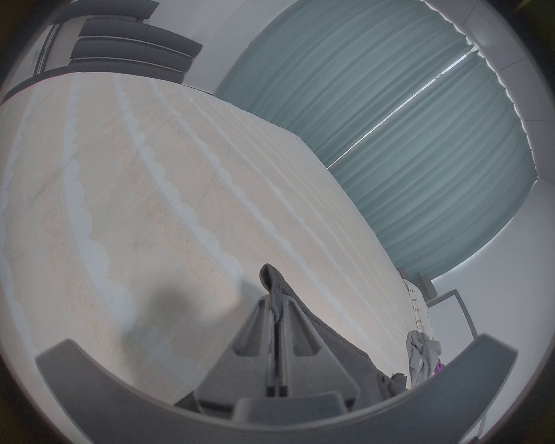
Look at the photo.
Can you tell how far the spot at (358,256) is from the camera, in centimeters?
Roughly 37.2cm from the viewpoint.
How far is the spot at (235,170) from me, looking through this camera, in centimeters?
Its depth is about 19.7cm.
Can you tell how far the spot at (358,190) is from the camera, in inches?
Maybe 48.9in.
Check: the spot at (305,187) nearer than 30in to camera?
yes
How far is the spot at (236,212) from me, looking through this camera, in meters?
Around 0.156m.
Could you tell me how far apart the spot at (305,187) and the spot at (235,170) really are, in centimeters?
I get 21.6cm.
